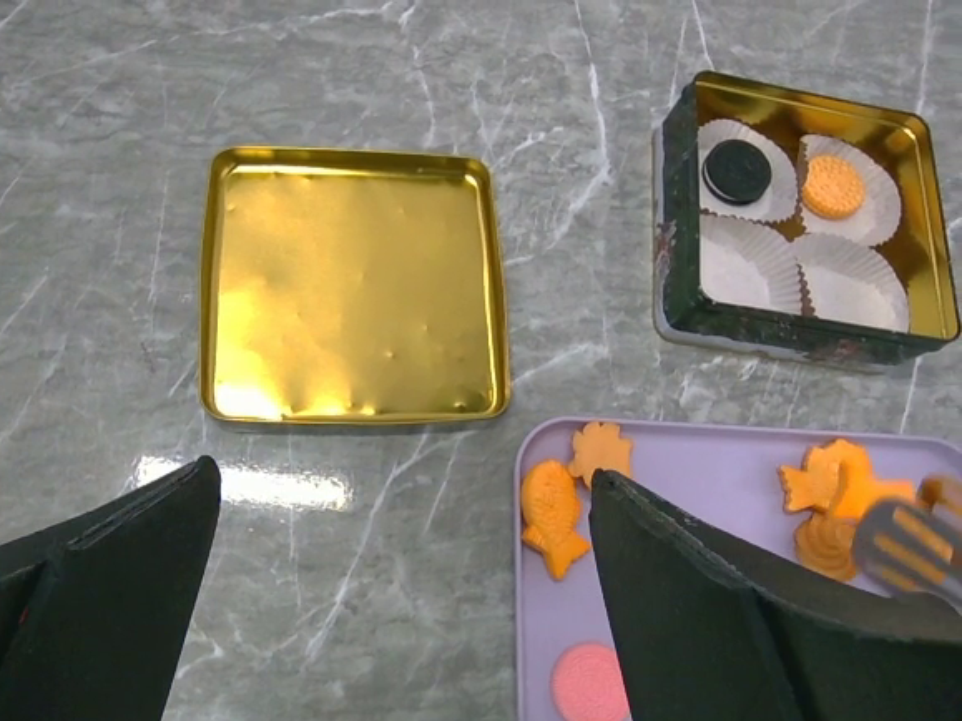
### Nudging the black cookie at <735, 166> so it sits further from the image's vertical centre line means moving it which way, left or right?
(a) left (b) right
b

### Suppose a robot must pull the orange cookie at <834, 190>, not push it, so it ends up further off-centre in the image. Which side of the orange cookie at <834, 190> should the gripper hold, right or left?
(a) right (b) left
a

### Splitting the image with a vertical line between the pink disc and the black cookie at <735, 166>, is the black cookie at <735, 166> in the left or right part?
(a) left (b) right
b

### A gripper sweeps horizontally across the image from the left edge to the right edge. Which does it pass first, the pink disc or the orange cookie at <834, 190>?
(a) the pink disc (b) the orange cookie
a

